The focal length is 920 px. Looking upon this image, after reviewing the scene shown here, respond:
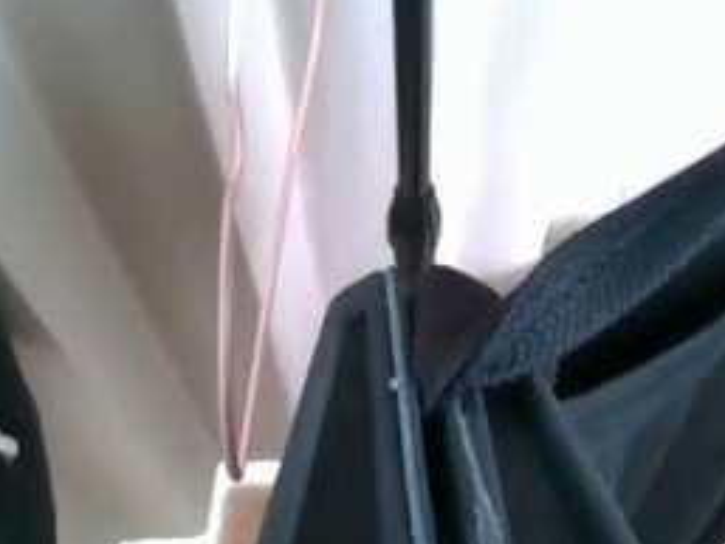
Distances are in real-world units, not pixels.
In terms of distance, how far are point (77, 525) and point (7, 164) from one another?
1.944 ft

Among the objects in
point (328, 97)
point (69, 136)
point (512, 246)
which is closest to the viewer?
point (69, 136)

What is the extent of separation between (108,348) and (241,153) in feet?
0.832

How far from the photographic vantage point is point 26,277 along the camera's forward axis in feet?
2.538

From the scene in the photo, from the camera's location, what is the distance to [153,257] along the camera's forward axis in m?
0.943

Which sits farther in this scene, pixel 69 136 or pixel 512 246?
pixel 512 246

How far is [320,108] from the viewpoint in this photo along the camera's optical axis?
3.089 ft

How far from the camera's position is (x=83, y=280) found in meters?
0.864

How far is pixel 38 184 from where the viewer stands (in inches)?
30.20

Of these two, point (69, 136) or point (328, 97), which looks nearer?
point (69, 136)

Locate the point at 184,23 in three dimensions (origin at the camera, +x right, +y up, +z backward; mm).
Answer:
(-131, 182, -694)

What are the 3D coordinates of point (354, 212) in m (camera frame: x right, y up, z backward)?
(-0.010, 0.067, -1.076)

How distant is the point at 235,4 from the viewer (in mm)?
747

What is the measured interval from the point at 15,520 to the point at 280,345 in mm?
581

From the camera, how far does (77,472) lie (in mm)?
1070

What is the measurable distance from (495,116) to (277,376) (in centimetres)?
41.2

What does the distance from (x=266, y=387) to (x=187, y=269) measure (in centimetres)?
27.2

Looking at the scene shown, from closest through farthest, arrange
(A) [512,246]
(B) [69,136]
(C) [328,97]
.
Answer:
(B) [69,136]
(C) [328,97]
(A) [512,246]

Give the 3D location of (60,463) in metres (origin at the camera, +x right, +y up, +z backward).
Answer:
(-0.350, -0.223, -1.050)

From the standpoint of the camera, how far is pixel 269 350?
3.650 ft

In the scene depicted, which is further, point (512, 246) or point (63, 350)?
point (512, 246)

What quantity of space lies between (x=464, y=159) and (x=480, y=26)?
0.196 meters

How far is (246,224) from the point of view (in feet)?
3.010
